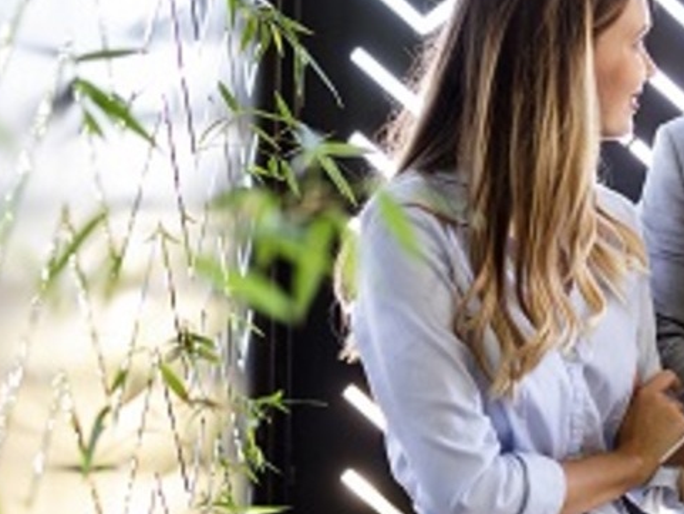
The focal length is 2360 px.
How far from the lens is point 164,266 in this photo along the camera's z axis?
103 inches

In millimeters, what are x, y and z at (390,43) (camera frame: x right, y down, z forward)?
(82, -360, 3978)

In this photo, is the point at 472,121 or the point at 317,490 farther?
the point at 317,490

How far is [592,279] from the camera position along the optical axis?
7.97ft

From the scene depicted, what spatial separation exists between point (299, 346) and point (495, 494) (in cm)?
174

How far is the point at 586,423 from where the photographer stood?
8.06 feet

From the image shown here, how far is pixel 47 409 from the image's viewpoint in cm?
195

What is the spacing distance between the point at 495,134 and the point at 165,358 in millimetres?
446

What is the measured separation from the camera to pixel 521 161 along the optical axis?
2.34 metres

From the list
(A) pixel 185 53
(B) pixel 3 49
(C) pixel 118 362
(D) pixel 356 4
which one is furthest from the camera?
(D) pixel 356 4

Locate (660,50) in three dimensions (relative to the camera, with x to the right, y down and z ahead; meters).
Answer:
(0.54, -0.35, 4.00)

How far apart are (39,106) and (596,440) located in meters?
0.88

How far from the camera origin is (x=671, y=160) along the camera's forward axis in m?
2.93

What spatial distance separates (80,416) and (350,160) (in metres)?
1.93

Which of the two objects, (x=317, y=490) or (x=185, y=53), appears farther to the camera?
(x=317, y=490)

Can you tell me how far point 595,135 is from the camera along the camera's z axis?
2.39m

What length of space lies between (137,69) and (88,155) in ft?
1.01

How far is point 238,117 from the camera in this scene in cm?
322

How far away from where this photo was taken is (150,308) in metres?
2.46

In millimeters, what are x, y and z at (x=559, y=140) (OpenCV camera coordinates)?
(218, -117, 2356)

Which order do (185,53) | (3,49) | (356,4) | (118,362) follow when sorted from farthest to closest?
1. (356,4)
2. (185,53)
3. (118,362)
4. (3,49)

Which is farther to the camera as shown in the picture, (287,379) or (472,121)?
(287,379)

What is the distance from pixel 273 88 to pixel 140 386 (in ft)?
4.87
